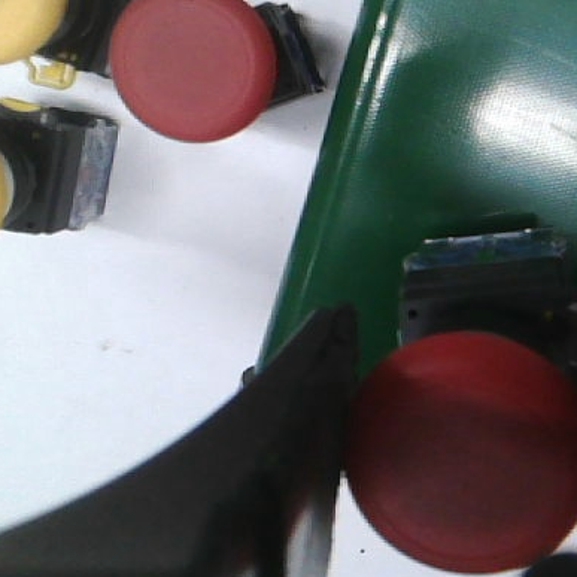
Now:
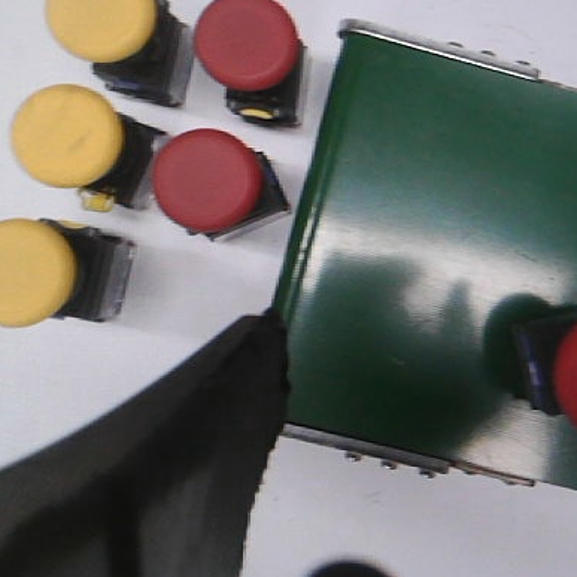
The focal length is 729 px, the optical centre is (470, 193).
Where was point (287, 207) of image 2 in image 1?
[321, 87]
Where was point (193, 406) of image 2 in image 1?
on the gripper
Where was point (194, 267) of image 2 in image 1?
[200, 158]
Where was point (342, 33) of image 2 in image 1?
out of view
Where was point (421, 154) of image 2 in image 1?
[523, 37]
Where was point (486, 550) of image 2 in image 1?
hidden
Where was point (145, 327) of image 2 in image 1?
[140, 231]
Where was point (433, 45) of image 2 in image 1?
out of view
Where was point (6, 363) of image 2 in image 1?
out of view
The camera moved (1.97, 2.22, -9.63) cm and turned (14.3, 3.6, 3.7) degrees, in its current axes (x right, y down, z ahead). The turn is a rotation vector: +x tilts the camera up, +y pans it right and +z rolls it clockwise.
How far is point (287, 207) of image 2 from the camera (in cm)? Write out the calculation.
In image 1: (321, 87)
Lens distortion: small
Without the rotation = (321, 87) rotated by (-14.3, -3.6, -3.7) degrees = (272, 281)
Disparity in y = 281 - 207 = 74 px
Pixels from centre = 281 - 193 = 88 px
Depth = (focal length * move down - pixels from centre * move ahead) / disparity = (729 * 2.22 - 88 * (-9.63)) / 74 = (1618.38 - (-847.44)) / 74 = 2465.82 / 74 = 33.3 cm
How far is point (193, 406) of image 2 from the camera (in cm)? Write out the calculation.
In image 1: it moves with the camera, so can't triangulate
Estimated depth ≈ 8.8 cm
